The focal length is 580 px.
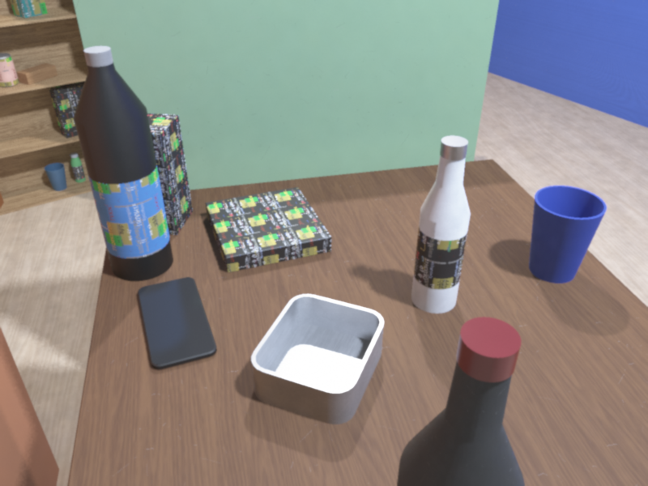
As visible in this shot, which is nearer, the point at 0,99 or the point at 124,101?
the point at 124,101

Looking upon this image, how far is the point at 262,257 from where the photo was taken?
2.779 feet

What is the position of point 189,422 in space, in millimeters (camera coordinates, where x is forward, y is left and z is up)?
(621, 144, -191)

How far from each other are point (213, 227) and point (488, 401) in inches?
26.42

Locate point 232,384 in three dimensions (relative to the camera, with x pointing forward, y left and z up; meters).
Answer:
(0.665, 0.105, -0.161)

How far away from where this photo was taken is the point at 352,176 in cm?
108.9

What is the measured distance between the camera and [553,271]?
0.808 m

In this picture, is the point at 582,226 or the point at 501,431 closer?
the point at 501,431

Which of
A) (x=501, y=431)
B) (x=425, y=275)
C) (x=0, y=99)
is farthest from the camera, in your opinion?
(x=0, y=99)

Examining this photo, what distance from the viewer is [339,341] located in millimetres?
719

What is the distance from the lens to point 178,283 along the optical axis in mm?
808

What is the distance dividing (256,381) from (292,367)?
0.202 ft

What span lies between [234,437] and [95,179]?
372 millimetres

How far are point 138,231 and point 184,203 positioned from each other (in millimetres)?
168

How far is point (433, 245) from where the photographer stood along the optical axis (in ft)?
2.336

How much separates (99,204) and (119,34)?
1.196 ft

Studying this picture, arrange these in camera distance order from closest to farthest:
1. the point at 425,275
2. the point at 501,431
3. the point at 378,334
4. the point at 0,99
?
1. the point at 501,431
2. the point at 378,334
3. the point at 425,275
4. the point at 0,99

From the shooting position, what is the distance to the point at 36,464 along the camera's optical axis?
1.240 m

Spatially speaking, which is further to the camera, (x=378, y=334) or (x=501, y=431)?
(x=378, y=334)

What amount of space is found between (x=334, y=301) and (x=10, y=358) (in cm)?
80.1

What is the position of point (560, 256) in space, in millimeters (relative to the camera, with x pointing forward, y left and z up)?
(789, -319, -18)

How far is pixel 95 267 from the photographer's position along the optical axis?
2.058 m

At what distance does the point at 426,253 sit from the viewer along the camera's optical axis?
0.725 meters
